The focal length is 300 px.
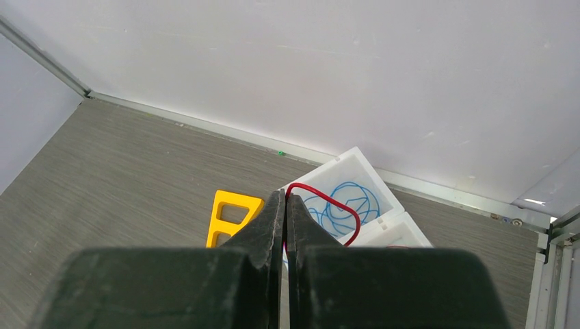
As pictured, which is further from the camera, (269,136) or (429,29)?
(269,136)

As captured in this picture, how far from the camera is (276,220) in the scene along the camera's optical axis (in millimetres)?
103

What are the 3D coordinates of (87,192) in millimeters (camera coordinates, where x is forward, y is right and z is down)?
(671, -467, 61)

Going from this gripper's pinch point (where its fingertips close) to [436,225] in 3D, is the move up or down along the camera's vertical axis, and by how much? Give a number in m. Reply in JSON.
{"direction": "down", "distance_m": 0.072}

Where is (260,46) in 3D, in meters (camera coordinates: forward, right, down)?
(0.380, -0.040, -0.153)

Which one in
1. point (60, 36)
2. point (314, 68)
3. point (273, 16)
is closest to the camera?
point (273, 16)

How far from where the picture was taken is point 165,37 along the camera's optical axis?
0.462 meters

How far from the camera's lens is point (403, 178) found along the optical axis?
0.499 m

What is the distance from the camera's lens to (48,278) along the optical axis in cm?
58.5

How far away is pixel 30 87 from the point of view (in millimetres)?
807

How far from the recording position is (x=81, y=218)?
25.09 inches

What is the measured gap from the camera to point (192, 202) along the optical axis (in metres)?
0.576

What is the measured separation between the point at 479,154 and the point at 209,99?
46.7 centimetres

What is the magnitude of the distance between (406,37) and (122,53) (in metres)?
0.550

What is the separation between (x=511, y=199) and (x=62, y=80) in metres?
1.129

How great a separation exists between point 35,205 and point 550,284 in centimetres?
101.1

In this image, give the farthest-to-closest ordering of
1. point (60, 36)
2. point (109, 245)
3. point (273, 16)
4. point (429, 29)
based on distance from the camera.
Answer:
point (60, 36), point (109, 245), point (273, 16), point (429, 29)

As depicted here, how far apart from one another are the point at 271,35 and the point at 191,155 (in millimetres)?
367

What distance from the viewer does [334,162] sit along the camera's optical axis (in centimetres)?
44.1

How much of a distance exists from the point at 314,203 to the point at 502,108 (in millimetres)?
293

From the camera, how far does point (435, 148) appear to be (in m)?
0.401

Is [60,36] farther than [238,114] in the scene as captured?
Yes

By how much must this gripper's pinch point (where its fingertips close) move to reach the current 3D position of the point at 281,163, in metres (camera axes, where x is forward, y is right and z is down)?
(0.414, -0.016, -0.021)

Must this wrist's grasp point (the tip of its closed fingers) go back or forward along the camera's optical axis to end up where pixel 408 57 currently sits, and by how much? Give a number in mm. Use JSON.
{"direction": "forward", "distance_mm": 144}

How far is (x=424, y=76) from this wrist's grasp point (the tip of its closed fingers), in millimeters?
236

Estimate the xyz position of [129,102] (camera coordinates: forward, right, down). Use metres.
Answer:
(0.803, -0.443, -0.172)

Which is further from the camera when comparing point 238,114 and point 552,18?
point 238,114
